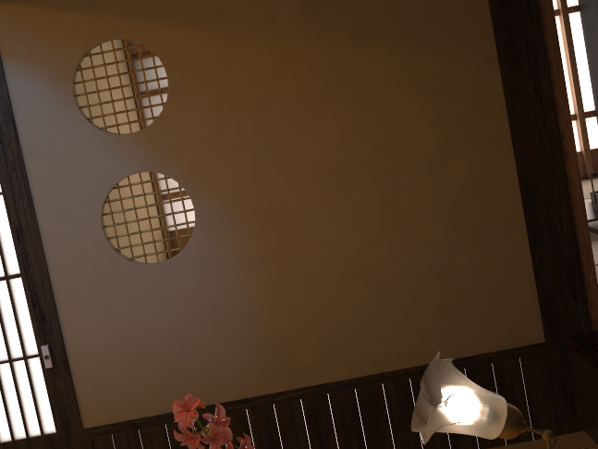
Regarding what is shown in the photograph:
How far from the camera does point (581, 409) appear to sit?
3.83 metres

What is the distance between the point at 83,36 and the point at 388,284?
175 cm

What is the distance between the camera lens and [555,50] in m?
3.61

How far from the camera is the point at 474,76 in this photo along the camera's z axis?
3616 millimetres

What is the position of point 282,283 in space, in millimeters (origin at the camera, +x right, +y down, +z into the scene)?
(-76, 266, 3713)

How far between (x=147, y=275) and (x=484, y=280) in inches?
59.8

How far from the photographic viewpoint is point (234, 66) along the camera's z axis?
3.56 m

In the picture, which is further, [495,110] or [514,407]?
[495,110]

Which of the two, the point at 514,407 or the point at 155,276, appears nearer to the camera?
the point at 514,407

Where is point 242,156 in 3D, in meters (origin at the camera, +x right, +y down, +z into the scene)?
(-0.25, -0.30, 3.62)

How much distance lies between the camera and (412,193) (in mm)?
3680

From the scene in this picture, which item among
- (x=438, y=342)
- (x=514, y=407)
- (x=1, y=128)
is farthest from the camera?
(x=438, y=342)

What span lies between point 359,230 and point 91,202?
3.94 feet

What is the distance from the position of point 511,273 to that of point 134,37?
1.98 metres

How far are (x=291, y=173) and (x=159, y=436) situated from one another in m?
1.35

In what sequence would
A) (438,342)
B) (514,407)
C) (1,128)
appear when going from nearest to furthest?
(514,407), (1,128), (438,342)

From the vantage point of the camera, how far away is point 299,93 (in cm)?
359

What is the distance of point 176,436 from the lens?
1781mm

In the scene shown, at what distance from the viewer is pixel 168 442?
379 centimetres

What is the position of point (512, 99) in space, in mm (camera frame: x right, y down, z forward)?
(936, -549, 3630)

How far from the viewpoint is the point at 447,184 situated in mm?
3681

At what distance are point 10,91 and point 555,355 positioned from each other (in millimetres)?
2715

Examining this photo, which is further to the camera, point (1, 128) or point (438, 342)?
point (438, 342)
